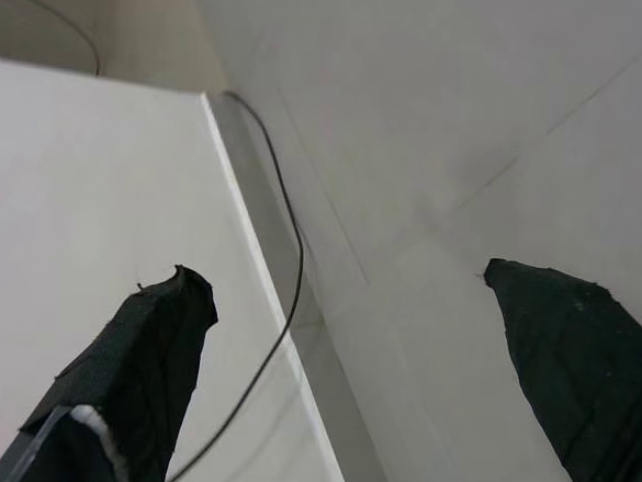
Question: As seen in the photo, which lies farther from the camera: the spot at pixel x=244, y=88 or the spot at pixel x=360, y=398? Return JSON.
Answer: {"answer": "spot at pixel x=244, y=88"}

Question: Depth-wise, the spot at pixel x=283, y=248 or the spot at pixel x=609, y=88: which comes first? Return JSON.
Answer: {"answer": "spot at pixel x=609, y=88"}

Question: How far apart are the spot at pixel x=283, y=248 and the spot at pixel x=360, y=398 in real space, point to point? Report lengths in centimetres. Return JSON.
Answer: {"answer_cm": 28.6}

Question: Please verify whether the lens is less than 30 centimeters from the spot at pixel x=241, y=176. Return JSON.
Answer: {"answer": false}

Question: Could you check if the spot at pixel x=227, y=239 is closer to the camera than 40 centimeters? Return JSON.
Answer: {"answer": false}

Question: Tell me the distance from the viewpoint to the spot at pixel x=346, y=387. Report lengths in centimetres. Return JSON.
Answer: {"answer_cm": 75.2}

